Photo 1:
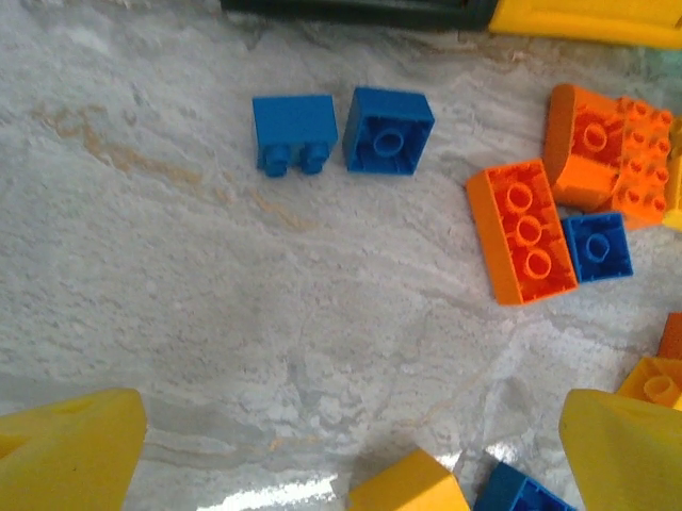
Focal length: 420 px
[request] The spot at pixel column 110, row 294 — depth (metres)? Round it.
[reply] 0.17 m
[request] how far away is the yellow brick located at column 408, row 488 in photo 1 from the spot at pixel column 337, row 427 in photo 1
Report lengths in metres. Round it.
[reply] 0.04 m
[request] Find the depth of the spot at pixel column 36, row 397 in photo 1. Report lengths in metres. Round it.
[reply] 0.16 m
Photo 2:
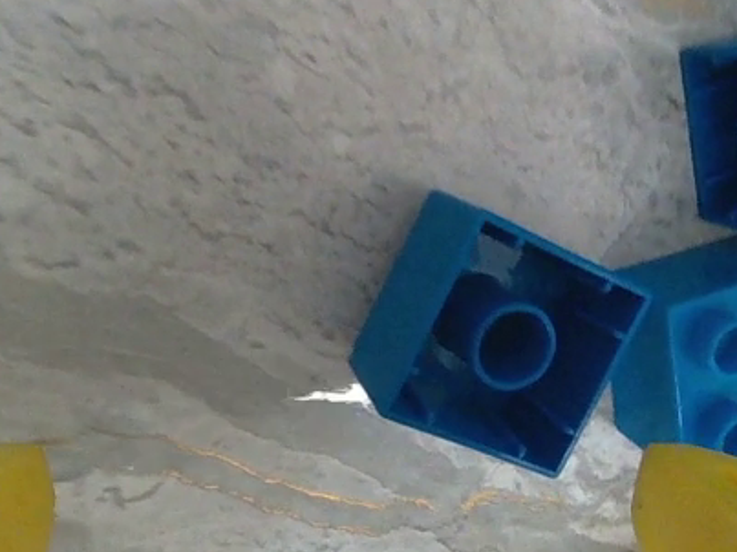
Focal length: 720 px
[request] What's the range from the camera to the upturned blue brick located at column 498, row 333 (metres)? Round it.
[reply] 0.11 m
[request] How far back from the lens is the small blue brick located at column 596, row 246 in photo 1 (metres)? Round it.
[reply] 0.20 m
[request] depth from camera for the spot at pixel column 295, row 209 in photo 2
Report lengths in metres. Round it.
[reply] 0.11 m
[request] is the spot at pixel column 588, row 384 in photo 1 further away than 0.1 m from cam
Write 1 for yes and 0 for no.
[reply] 1
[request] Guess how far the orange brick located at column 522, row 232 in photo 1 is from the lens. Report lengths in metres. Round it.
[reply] 0.19 m
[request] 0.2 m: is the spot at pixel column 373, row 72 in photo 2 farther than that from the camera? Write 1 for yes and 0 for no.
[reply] 0
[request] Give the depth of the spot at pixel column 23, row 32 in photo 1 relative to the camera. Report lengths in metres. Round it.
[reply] 0.17 m
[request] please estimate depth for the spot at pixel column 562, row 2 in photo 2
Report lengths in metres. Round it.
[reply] 0.11 m
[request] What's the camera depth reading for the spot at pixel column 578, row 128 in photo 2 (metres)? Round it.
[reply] 0.12 m
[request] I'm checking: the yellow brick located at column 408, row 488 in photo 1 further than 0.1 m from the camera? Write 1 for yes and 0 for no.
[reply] 1
